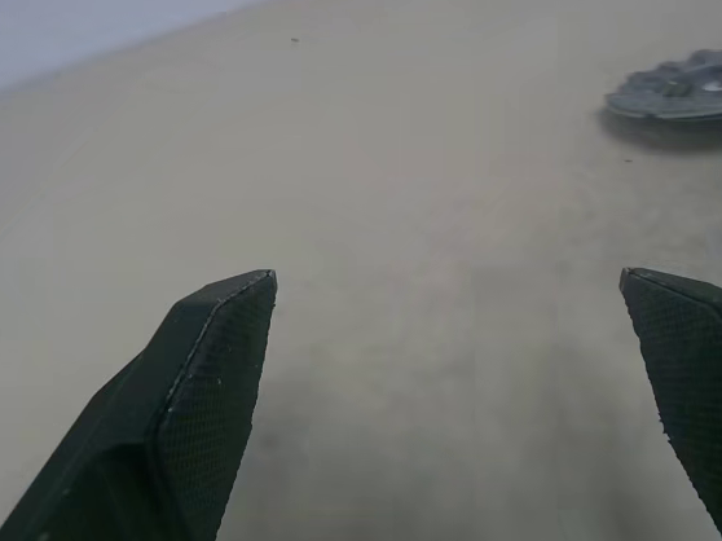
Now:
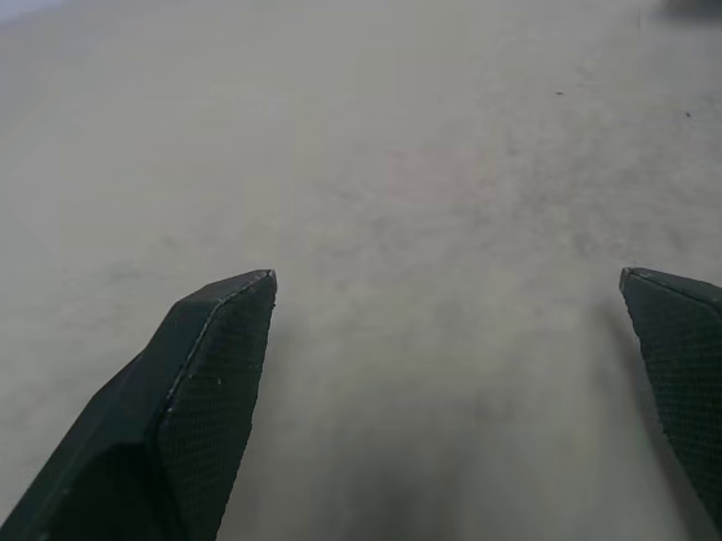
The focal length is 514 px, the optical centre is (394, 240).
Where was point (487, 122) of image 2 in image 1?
[561, 178]
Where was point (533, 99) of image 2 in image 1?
[604, 157]
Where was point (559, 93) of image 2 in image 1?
[628, 153]
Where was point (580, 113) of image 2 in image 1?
[650, 173]
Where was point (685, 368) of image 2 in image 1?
on the gripper
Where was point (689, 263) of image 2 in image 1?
out of view
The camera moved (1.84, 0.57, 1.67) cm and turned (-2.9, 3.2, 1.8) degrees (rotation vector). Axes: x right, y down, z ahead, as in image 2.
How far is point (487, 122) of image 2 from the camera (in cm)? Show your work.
Match in image 1: (561, 178)
Lens distortion: small
Corrected for the turn = (561, 178) rotated by (2.9, -3.2, -1.8) degrees = (529, 148)
Shift in x = 529 - 487 = 42 px
Pixels from centre = 529 - 394 = 135 px
Depth = (focal length · move right - pixels from centre · move ahead) / shift = (514 · 1.84 - 135 · 1.67) / 42 = (945.76 - 225.45) / 42 = 720.31 / 42 = 17.2 cm
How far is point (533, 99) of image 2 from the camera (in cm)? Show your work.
Match in image 1: (604, 157)
Lens distortion: small
Corrected for the turn = (604, 157) rotated by (2.9, -3.2, -1.8) degrees = (570, 126)
Shift in x = 570 - 533 = 37 px
Pixels from centre = 570 - 394 = 176 px
Depth = (focal length · move right - pixels from centre · move ahead) / shift = (514 · 1.84 - 176 · 1.67) / 37 = (945.76 - 293.92) / 37 = 651.84 / 37 = 17.6 cm
